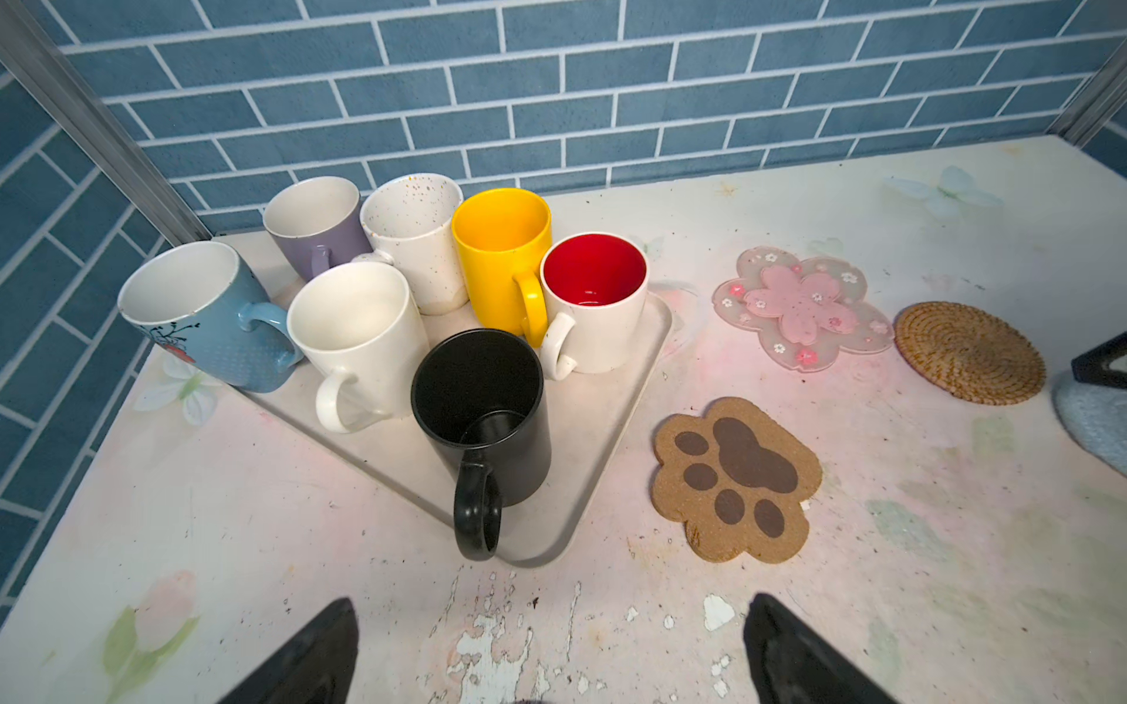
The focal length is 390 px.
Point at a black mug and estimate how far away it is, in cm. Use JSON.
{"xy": [479, 406], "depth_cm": 31.8}
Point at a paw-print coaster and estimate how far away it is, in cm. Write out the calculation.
Position in the image: (737, 475)
Endpoints: (657, 474), (818, 486)
Size in pixels = √((818 - 657)² + (486 - 474)²) = 161 px
Real size ≈ 11.7 cm
Distance = focal length × real size / size in pixels = 390 × 11.7 / 161 = 28.3 cm
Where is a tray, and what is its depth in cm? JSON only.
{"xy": [592, 402], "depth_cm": 33.8}
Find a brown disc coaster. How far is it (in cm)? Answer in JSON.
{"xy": [960, 345], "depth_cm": 35.2}
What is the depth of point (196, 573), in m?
0.285
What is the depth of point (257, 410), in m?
0.355
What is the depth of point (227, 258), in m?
0.312
